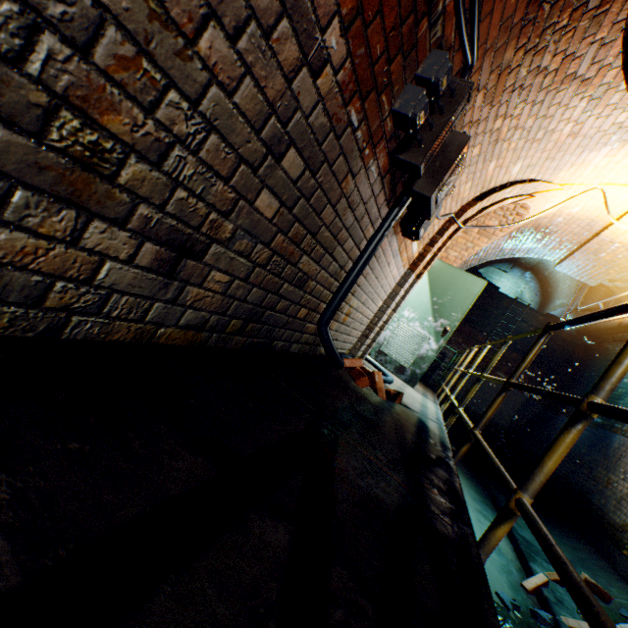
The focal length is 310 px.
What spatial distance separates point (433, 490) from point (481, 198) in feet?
11.5

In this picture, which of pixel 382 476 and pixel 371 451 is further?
pixel 371 451

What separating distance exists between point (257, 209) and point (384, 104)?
0.84 meters

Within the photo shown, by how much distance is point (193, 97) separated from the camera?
2.65ft

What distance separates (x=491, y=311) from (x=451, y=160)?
35.0ft

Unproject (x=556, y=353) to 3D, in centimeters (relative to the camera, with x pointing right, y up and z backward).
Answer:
(802, -131, -1038)

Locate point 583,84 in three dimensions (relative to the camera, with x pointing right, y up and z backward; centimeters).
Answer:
(224, 190, -261)

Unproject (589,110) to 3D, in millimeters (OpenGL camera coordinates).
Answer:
(2565, 1897, -2926)

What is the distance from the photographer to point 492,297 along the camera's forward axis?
11273 mm

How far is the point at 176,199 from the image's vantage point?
93 cm

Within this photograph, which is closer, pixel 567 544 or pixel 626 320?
pixel 626 320

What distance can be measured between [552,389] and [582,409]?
11274 mm

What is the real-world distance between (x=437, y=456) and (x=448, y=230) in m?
2.75

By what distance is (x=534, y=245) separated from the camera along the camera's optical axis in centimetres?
638

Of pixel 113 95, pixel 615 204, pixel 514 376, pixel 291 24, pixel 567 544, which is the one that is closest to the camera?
pixel 113 95

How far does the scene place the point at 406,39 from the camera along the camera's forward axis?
1.33m

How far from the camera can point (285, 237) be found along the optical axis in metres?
1.48

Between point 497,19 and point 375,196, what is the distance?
1.08 meters

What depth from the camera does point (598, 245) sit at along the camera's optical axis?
536 centimetres

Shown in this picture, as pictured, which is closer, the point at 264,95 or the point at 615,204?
the point at 264,95

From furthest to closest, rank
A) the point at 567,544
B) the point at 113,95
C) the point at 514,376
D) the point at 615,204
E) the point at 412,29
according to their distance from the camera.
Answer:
the point at 567,544 > the point at 615,204 > the point at 514,376 > the point at 412,29 > the point at 113,95

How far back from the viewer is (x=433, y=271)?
5523 millimetres

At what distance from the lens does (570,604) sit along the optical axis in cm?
342
